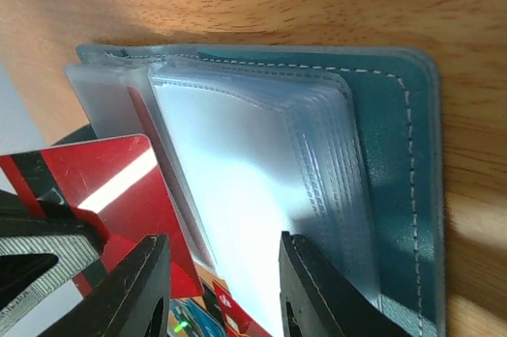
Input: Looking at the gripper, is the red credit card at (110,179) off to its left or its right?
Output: Left
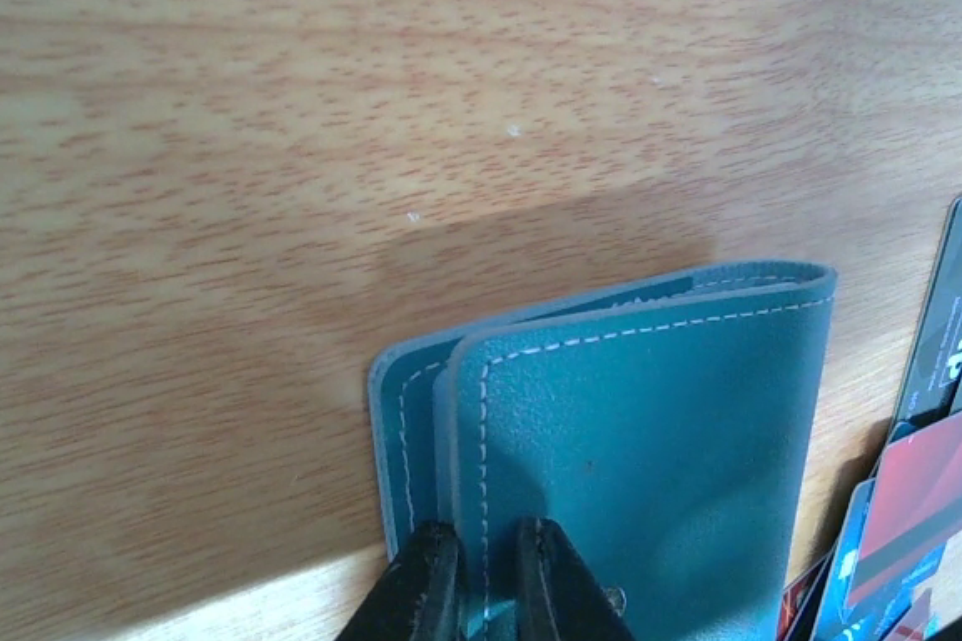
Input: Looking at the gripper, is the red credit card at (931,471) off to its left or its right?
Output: Right
